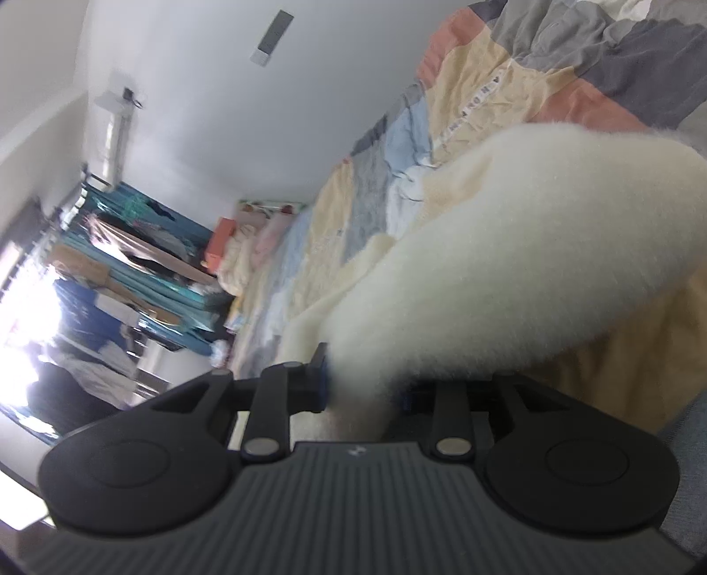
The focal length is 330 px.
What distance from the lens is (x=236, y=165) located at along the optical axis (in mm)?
2013

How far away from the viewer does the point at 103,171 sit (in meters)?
1.90

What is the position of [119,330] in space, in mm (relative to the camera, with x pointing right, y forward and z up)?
(-1261, 1380, -306)

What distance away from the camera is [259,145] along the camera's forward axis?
1.89 meters

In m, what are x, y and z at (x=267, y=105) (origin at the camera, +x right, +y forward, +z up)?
(-0.526, 1.678, 0.958)

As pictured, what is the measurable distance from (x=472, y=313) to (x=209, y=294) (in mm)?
2296

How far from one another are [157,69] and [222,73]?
47.5cm

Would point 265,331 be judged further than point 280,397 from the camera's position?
Yes

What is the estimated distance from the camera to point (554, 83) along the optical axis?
274 millimetres

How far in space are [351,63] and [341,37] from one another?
0.509 ft

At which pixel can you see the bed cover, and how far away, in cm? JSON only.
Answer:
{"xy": [486, 89], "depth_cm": 43.4}

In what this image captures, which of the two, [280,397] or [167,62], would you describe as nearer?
[280,397]

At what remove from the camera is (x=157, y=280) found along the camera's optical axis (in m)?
1.75

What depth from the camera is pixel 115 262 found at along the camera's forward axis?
1.58 meters

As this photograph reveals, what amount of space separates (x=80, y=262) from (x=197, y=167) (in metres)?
1.04

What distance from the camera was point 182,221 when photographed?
2.30m

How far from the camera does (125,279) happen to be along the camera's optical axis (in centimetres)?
155.8

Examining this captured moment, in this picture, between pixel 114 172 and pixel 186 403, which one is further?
pixel 114 172
